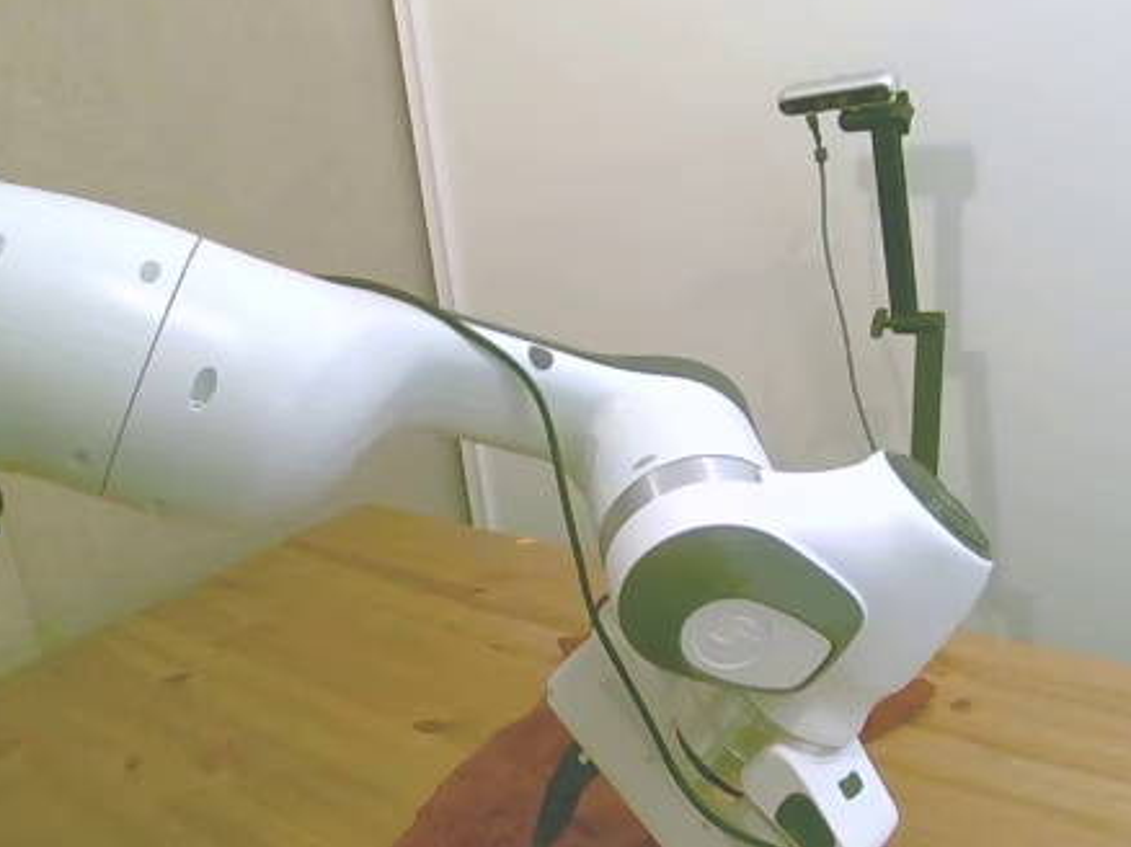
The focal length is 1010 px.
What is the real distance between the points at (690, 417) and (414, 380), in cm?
13.7
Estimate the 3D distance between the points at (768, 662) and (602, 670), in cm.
16.2
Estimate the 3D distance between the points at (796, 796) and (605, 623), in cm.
14.9
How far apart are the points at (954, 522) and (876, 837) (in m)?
0.169
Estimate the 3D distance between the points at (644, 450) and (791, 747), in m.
0.162
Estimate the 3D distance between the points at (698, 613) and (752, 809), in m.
0.153
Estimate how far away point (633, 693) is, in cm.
57.0
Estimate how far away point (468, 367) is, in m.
0.482
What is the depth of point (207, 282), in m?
0.359
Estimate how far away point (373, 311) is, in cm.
42.1
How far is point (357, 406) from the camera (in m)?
0.389
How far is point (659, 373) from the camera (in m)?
0.525
